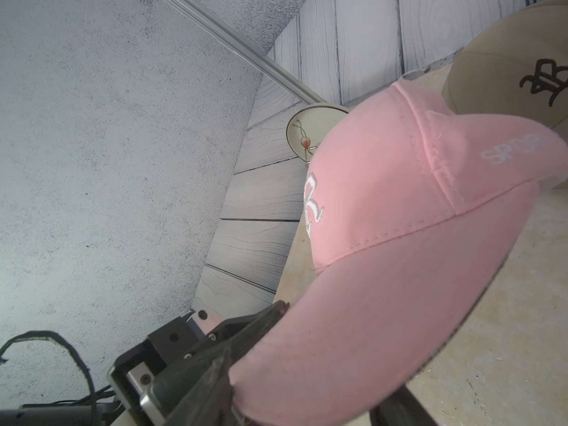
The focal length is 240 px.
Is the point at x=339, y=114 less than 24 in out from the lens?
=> yep
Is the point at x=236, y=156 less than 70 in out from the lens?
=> yep
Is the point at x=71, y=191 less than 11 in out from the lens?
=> nope
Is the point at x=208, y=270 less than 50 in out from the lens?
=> yep
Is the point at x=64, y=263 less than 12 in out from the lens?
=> nope
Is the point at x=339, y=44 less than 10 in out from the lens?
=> nope
